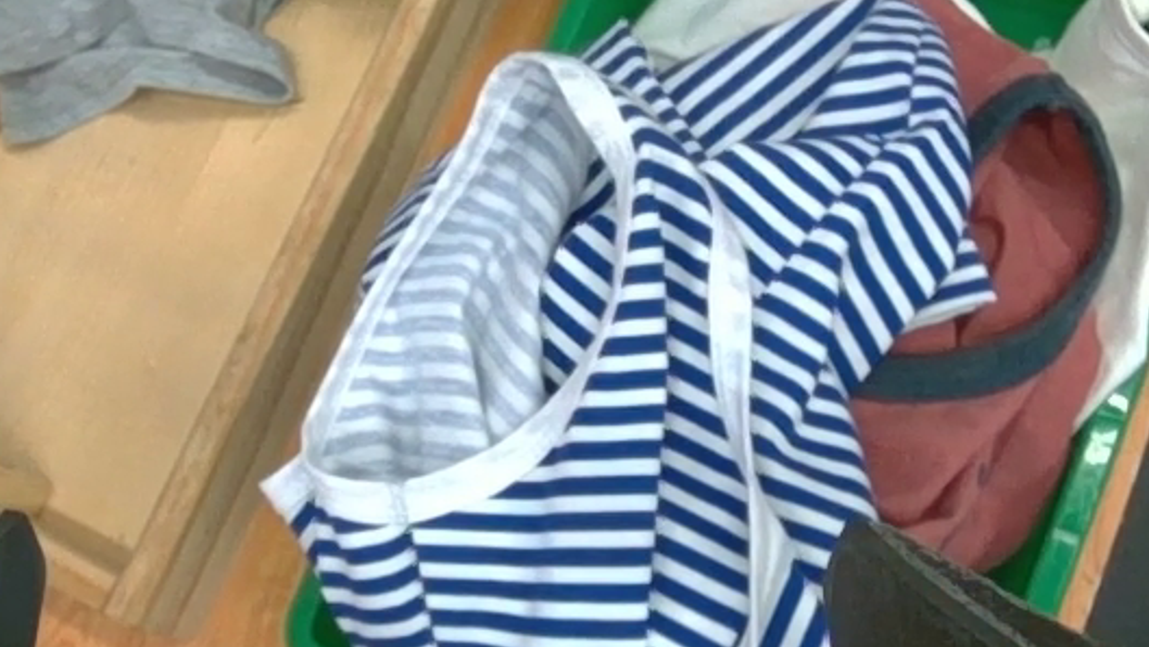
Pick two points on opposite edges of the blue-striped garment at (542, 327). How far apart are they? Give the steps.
Physical size: about 15.1 cm
Opposite edges: (371, 269), (852, 432)
Size in the image = sqrt((852 - 371)^2 + (432 - 269)^2) = 508 px
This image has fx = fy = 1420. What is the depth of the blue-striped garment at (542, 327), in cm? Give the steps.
Distance from the camera = focal length * physical size / size in the image = 1420 * 15.1 / 508 = 42.2 cm
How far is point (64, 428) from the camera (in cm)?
64.9
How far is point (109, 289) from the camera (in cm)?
66.2
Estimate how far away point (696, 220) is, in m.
0.39
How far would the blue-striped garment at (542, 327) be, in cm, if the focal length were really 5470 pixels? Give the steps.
Distance from the camera = focal length * physical size / size in the image = 5470 * 15.1 / 508 = 162.6 cm
